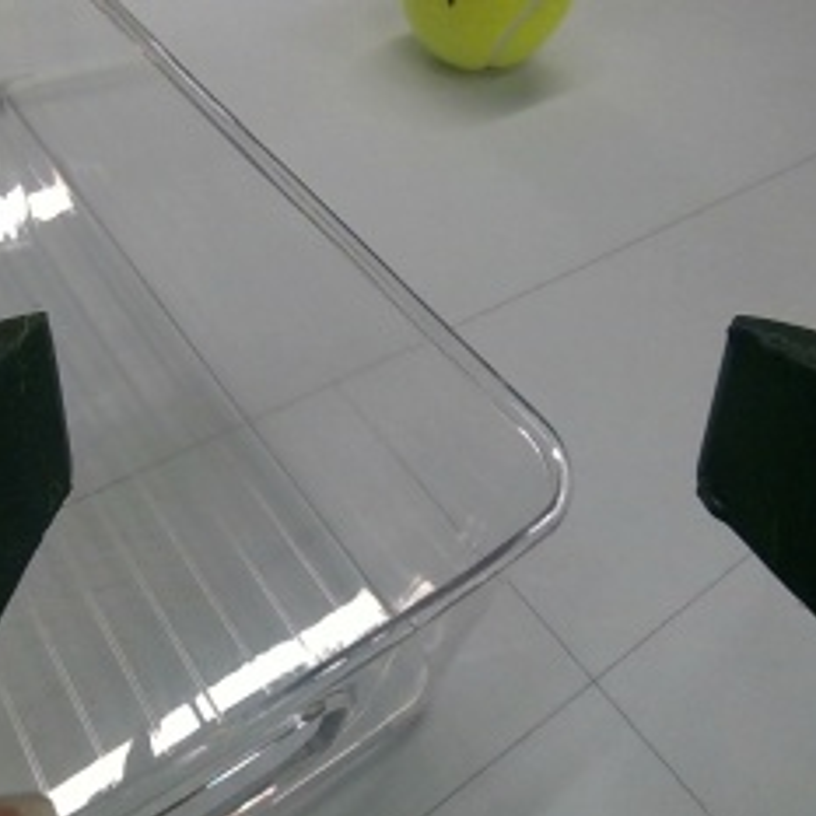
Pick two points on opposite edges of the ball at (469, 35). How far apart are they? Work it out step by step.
Physical span ≈ 4.7 cm
Endpoints: (418, 35), (548, 35)
Span in pixels = 548 - 418 = 130 px
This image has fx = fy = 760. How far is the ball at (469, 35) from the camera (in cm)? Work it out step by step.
Distance from the camera = focal length × physical span / span in pixels = 760 × 4.7 / 130 = 27.5 cm
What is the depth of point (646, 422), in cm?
18.7
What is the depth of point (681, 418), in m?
0.19
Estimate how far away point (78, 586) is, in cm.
14.1
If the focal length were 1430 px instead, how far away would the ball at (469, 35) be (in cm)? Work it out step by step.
Distance from the camera = focal length × physical span / span in pixels = 1430 × 4.7 / 130 = 51.7 cm
